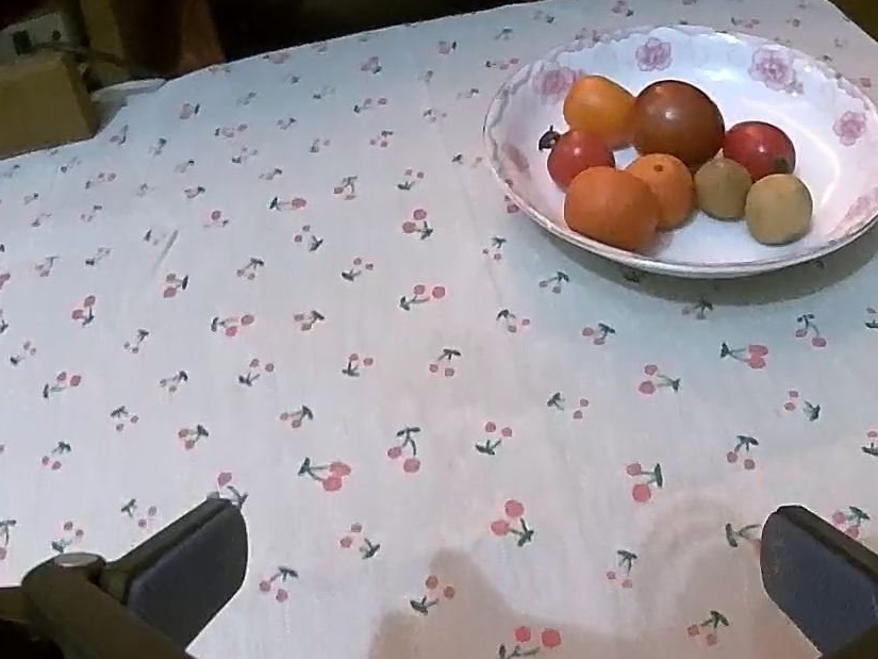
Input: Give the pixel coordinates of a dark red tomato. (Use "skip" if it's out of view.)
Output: [678, 120]
